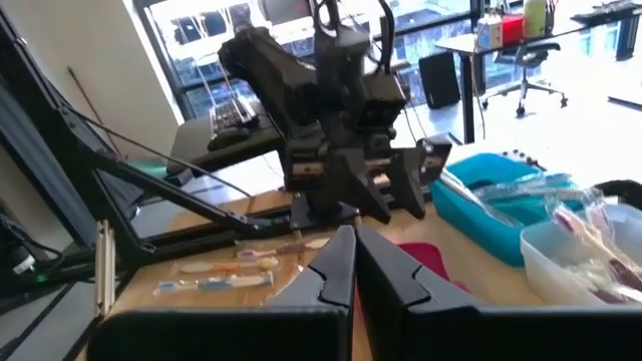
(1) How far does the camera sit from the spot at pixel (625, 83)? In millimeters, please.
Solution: 2832
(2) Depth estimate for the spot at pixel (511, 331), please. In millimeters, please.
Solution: 34
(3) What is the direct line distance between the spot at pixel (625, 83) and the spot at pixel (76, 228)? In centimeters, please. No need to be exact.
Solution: 466
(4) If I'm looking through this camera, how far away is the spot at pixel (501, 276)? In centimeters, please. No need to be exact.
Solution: 39
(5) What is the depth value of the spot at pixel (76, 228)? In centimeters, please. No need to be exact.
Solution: 239
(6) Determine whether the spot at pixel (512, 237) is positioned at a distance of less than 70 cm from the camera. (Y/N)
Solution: Y
